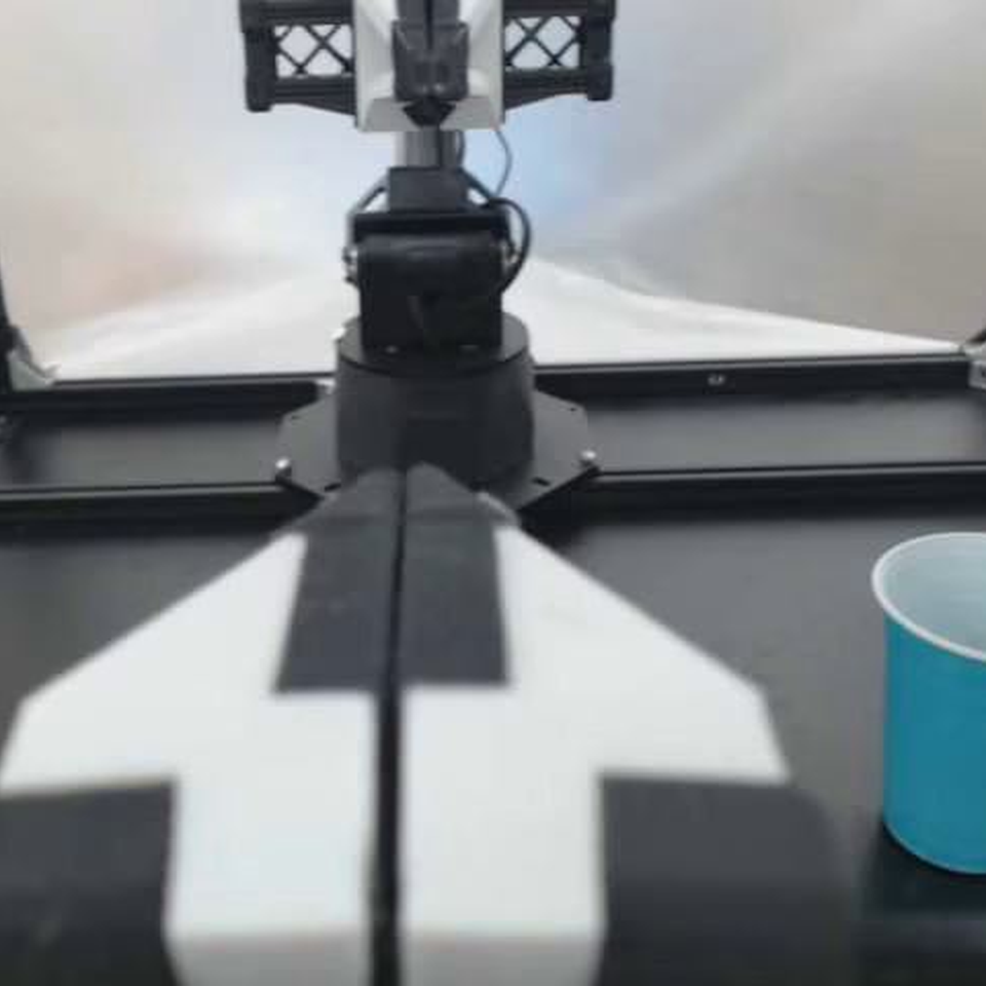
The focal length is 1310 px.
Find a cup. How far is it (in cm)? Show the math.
Pixel: (966, 699)
Endpoints: (959, 533), (959, 871)
Size in pixels = 871 - 533 = 338 px
True size ~ 13.9 cm
Depth = focal length * true size / size in pixels = 1310 * 13.9 / 338 = 53.9 cm
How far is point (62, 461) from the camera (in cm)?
89.8
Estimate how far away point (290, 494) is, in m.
0.808
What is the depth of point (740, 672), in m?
0.662
